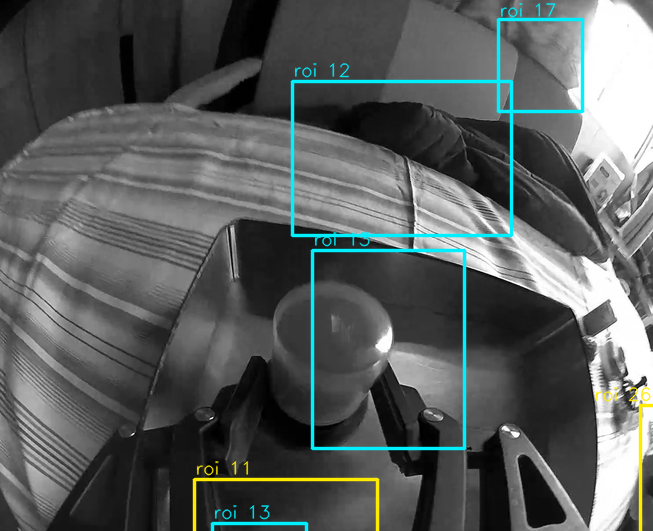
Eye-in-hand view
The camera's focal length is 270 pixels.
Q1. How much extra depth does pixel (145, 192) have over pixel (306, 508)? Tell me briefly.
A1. Around 10.8 cm deeper.

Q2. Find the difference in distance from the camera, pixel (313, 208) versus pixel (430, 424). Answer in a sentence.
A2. Depth difference is 16.1 cm.

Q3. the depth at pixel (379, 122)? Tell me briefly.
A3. Somewhere near 36.3 cm.

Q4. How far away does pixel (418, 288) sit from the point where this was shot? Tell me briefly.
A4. Maybe 16.2 cm.

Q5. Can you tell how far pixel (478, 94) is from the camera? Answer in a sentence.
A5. It's roughly 61.0 cm from the lens.

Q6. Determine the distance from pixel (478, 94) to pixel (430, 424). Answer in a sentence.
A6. That's roughly 90.2 cm.

